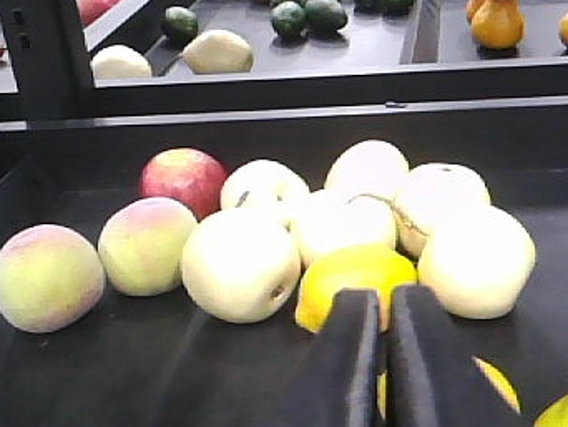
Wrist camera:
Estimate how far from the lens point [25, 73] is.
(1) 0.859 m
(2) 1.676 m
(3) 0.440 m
1
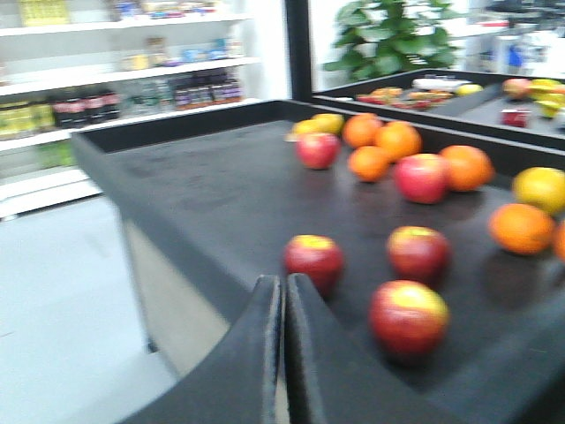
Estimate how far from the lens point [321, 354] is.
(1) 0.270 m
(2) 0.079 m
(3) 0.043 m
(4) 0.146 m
2
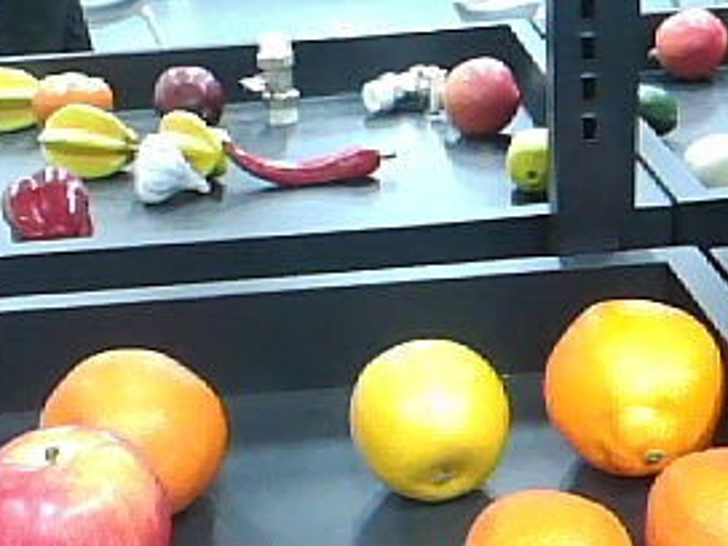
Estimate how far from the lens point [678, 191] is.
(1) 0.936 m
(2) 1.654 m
1
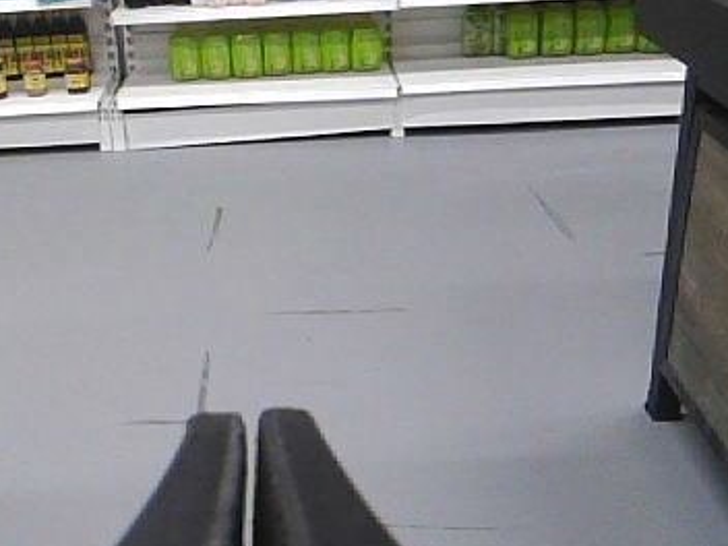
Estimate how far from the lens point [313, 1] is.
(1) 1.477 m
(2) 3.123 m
2
